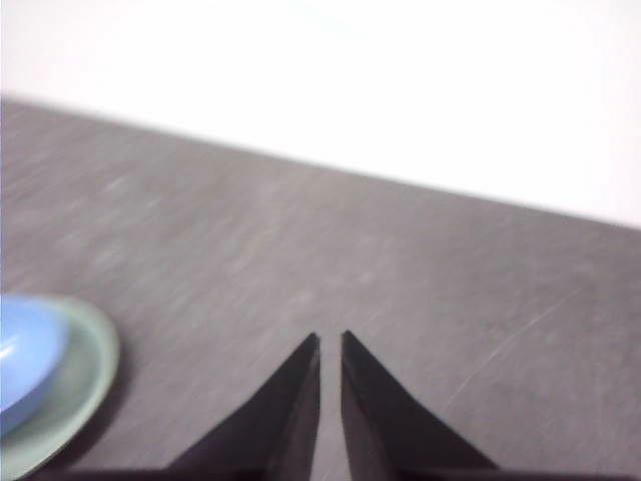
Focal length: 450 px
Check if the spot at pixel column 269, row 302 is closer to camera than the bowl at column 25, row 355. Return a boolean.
false
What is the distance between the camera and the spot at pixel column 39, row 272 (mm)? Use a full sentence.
From where the picture was taken, the spot at pixel column 39, row 272 is about 521 mm away.
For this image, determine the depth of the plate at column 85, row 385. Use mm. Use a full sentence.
The plate at column 85, row 385 appears at a camera distance of 404 mm.
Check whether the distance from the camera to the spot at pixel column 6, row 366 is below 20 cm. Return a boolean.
false
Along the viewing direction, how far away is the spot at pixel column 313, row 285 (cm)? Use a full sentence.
The spot at pixel column 313, row 285 sits 55.2 cm from the camera.
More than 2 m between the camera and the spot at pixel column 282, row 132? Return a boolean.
false
